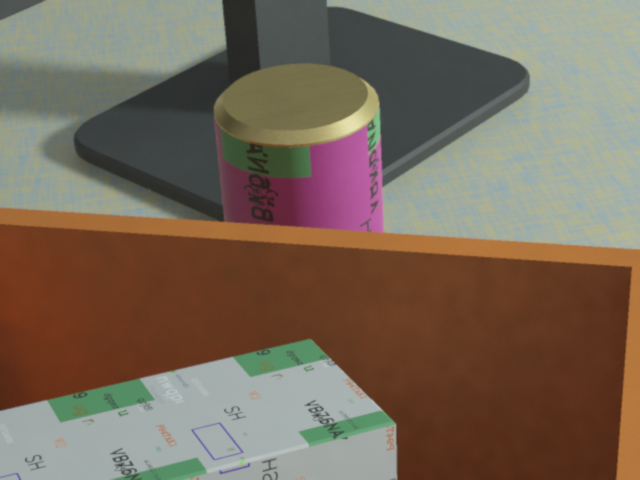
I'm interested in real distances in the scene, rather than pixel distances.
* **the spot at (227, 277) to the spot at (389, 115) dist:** 31.4 centimetres.
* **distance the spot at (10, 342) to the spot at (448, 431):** 16.6 centimetres.
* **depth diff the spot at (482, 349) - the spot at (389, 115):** -30.1 centimetres.
